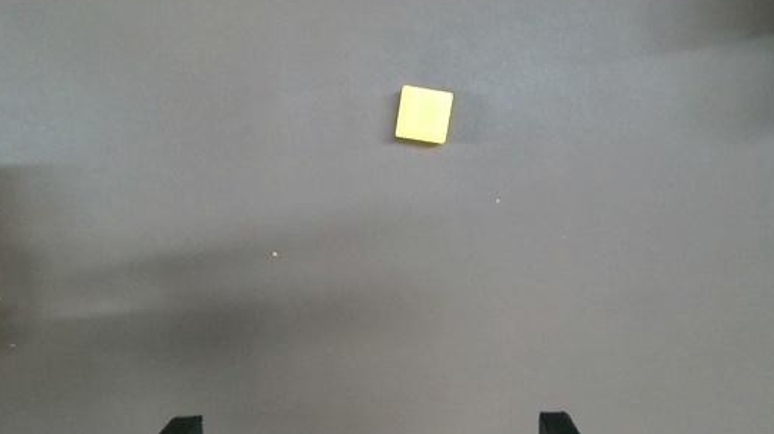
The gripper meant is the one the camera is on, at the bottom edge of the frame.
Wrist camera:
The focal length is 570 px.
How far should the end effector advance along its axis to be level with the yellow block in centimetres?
roughly 39.2 cm
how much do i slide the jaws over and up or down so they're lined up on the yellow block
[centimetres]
right by 2.8 cm, up by 11.8 cm
